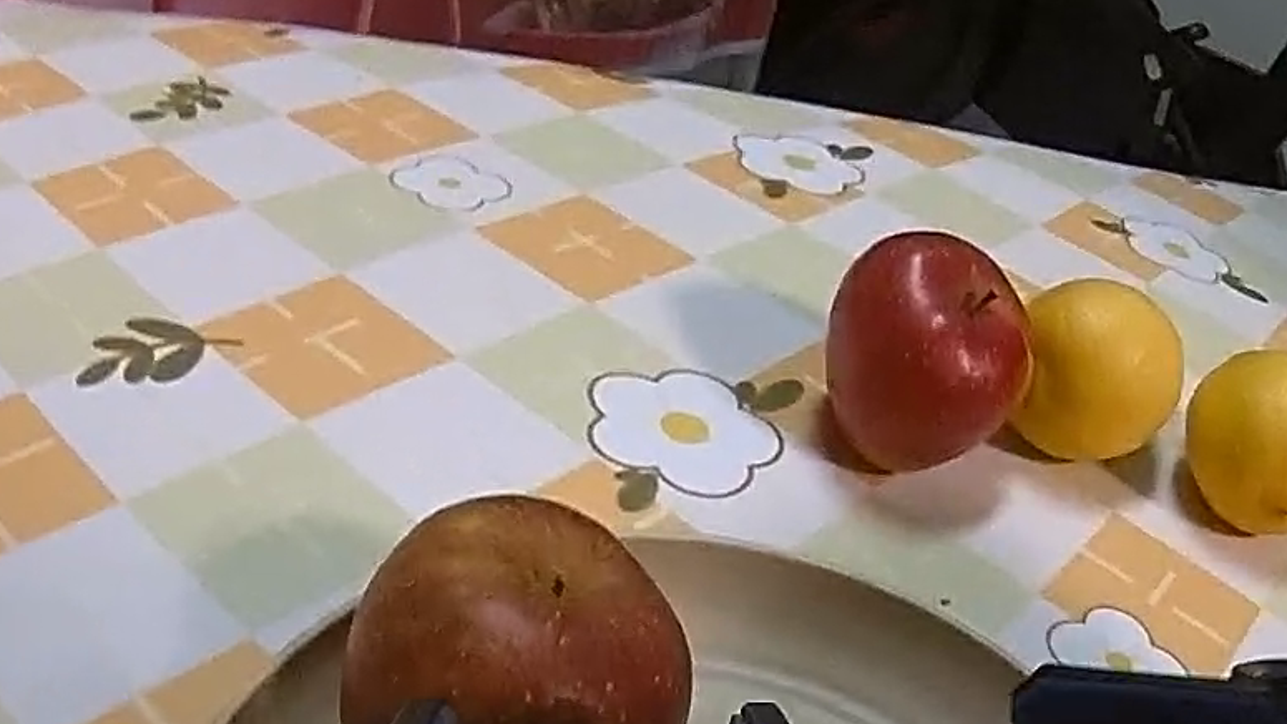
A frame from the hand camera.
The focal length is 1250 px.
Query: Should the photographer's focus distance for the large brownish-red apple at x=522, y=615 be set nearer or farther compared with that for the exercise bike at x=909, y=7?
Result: Nearer.
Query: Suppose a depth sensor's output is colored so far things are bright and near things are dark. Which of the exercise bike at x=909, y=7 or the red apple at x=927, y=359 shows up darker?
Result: The red apple.
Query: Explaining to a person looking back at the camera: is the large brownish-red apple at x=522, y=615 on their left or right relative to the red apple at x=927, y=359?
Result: Right.
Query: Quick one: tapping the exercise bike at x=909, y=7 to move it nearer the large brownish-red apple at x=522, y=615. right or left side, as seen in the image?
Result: Right.
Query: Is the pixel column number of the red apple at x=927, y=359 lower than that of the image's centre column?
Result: No.
